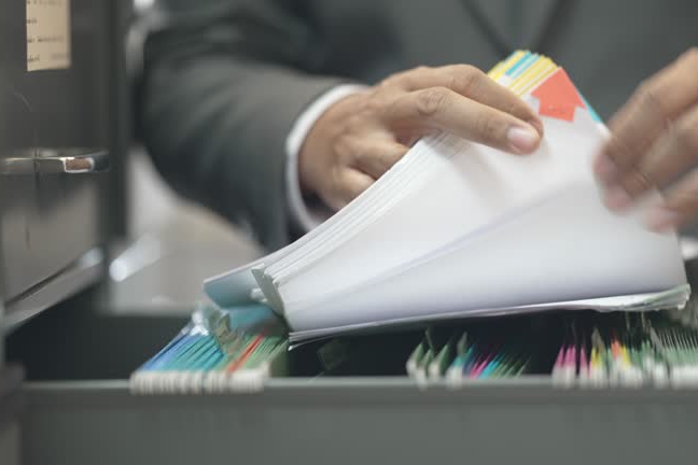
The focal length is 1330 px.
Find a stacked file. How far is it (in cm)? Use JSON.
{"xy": [472, 236], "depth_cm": 81.5}
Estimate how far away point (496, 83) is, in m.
0.85
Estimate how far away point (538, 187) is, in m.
0.81
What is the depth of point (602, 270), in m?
0.82
